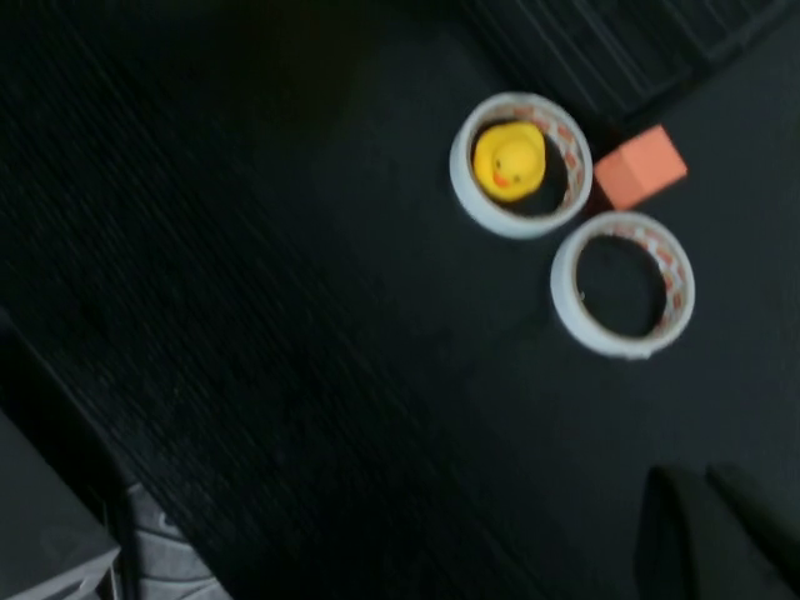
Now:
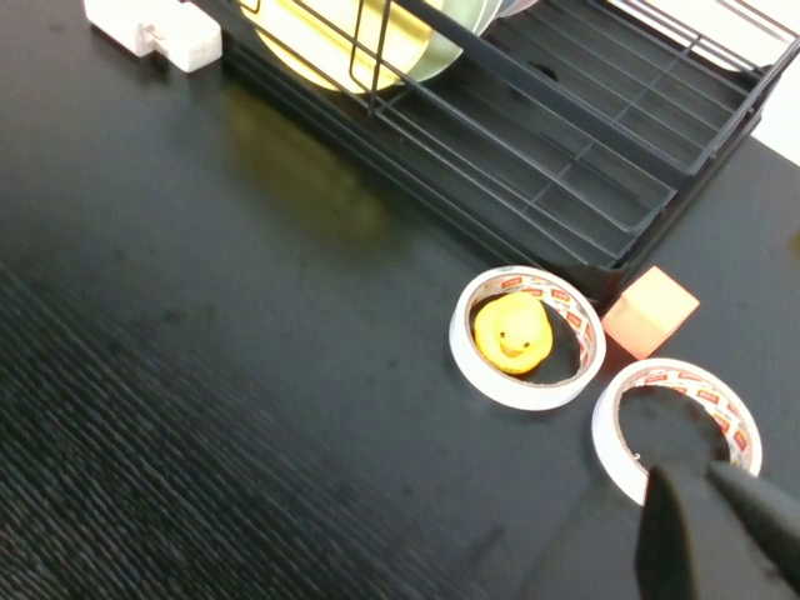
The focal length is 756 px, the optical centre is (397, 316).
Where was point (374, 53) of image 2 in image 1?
out of view
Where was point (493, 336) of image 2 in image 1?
[489, 162]
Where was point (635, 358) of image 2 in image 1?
[614, 207]
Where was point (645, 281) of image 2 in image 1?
[645, 140]
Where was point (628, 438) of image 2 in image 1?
[580, 278]
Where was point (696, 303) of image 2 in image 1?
[685, 170]
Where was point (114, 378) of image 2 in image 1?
[136, 122]
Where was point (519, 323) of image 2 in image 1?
[515, 157]
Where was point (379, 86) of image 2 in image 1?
out of view
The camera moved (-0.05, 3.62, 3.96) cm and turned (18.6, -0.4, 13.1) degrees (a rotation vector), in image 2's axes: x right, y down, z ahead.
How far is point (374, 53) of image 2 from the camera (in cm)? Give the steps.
Match in image 1: out of view, so can't triangulate
Depth ≈ 48.7 cm
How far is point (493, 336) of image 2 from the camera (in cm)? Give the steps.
Match in image 1: (489, 162)
Lens distortion: small
Corrected for the turn = (489, 162) rotated by (-18.6, 0.4, -13.1) degrees = (484, 391)
Disparity in y = 391 − 336 = 55 px
Pixels from centre = 391 − 316 = 75 px
Depth = (focal length × move down − pixels from centre × move ahead) / disparity = (756 × 3.62 − 75 × 3.96) / 55 = (2736.72 − 297) / 55 = 2439.72 / 55 = 44.4 cm
